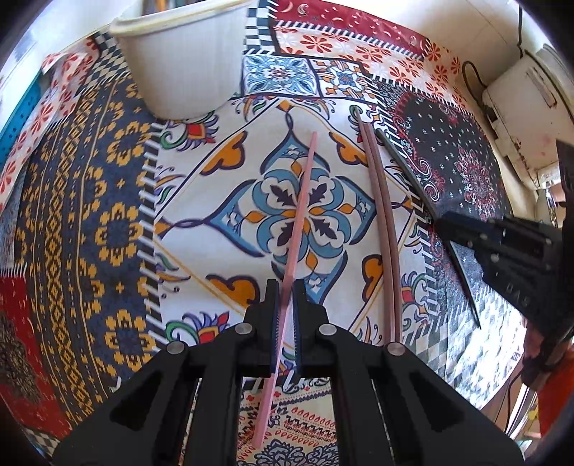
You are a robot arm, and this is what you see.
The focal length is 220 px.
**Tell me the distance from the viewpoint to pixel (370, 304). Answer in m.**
0.135 meters

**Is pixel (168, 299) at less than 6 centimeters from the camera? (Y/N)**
N

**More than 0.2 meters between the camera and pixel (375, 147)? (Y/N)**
N

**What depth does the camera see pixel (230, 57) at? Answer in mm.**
107 millimeters

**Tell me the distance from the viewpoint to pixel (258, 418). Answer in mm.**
103 millimeters

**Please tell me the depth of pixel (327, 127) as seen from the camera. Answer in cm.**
15.8 centimeters

